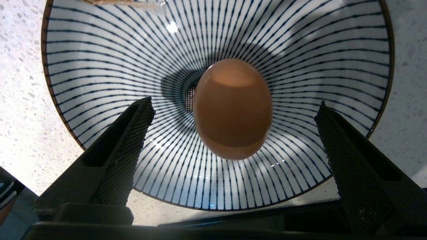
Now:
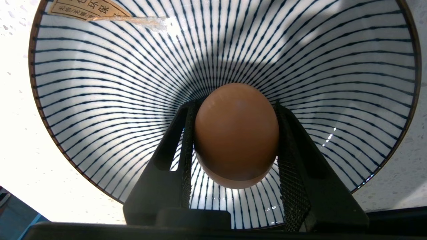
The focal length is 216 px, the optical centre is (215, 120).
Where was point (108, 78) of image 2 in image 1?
[112, 61]
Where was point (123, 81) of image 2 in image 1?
[125, 64]
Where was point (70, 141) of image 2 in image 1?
[77, 120]
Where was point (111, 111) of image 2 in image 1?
[114, 93]
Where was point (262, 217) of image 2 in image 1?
[258, 197]
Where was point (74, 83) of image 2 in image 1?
[81, 65]
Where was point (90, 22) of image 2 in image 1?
[96, 6]
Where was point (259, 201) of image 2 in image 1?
[255, 182]
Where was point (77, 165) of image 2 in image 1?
[82, 144]
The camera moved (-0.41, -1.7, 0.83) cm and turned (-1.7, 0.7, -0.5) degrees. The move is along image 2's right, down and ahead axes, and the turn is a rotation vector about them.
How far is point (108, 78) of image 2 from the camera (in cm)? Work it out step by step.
Match in image 1: (112, 61)
Lens distortion: small
With the camera's turn undone = (112, 61) rotated by (1.7, -0.7, 0.5) degrees = (108, 53)
Disparity in y = 53 − 78 = -25 px
Pixels from centre = 53 − 120 = -67 px
Depth = (focal length × move down − pixels from centre × move ahead) ÷ disparity = (216 × (-1.7) − (-67) × 0.83) ÷ (-25) = (-367.2 − (-55.61)) ÷ (-25) = -311.59 ÷ (-25) = 12.5 cm
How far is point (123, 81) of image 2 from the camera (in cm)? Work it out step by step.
Match in image 1: (125, 64)
Lens distortion: small
With the camera's turn undone = (125, 64) rotated by (1.7, -0.7, 0.5) degrees = (122, 56)
Disparity in y = 56 − 81 = -25 px
Pixels from centre = 56 − 120 = -64 px
Depth = (focal length × move down − pixels from centre × move ahead) ÷ disparity = (216 × (-1.7) − (-64) × 0.83) ÷ (-25) = (-367.2 − (-53.12)) ÷ (-25) = -314.08 ÷ (-25) = 12.6 cm
